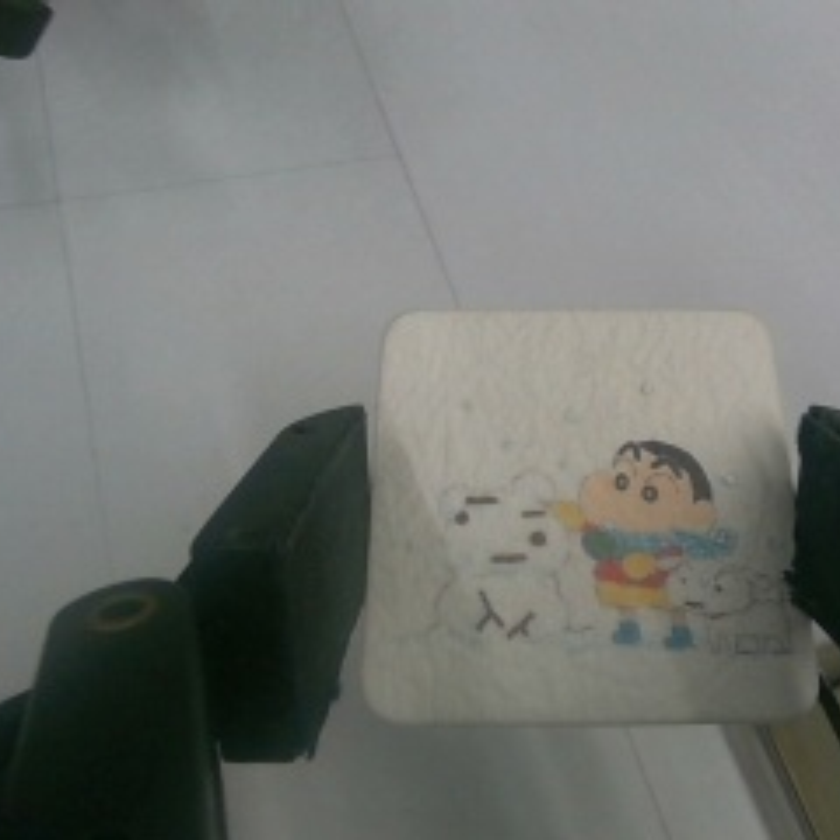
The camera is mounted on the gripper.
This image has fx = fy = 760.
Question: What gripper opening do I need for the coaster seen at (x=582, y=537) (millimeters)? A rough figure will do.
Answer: About 49 mm.

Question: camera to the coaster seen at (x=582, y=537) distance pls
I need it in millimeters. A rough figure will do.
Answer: About 87 mm.

